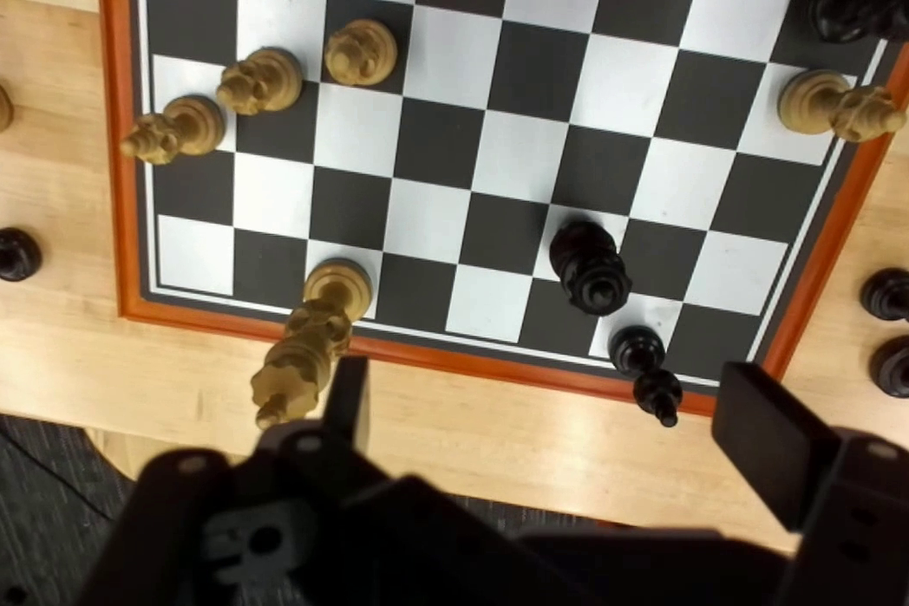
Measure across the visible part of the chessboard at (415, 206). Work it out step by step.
True size ~ 38.2 cm
Edge pixels: (115, 206), (859, 206)
Size in the image = 859 - 115 = 744 px
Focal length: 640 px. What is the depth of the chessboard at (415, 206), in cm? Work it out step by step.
Depth = focal length * true size / size in the image = 640 * 38.2 / 744 = 32.9 cm
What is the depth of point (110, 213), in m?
0.36
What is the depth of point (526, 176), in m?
0.31
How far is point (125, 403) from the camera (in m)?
0.41
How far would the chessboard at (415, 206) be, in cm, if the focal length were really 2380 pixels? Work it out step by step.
Depth = focal length * true size / size in the image = 2380 * 38.2 / 744 = 122.2 cm
